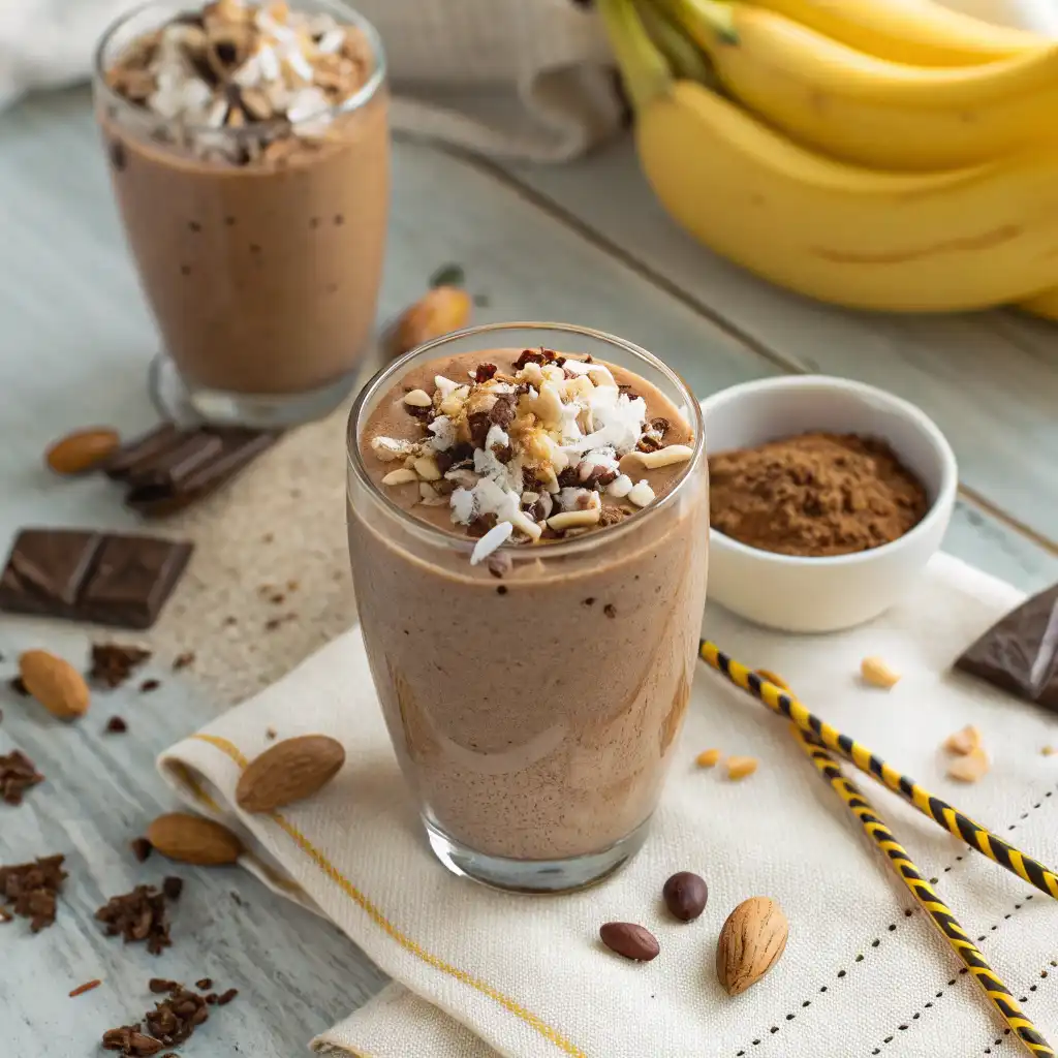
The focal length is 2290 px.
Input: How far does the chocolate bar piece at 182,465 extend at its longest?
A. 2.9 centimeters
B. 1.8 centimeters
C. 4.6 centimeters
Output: C
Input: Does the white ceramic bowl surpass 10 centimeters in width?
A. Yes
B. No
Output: B
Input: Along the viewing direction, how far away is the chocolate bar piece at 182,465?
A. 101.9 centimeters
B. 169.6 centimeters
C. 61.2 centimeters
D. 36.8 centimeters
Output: C
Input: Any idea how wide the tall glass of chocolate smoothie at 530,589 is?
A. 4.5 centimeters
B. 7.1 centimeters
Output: B
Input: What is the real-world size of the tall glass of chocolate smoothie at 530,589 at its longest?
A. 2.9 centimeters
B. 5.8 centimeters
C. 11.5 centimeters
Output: C
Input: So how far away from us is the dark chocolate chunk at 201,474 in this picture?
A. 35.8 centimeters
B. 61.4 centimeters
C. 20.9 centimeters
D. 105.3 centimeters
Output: B
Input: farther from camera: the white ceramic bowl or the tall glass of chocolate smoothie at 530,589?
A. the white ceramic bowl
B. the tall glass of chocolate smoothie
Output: A
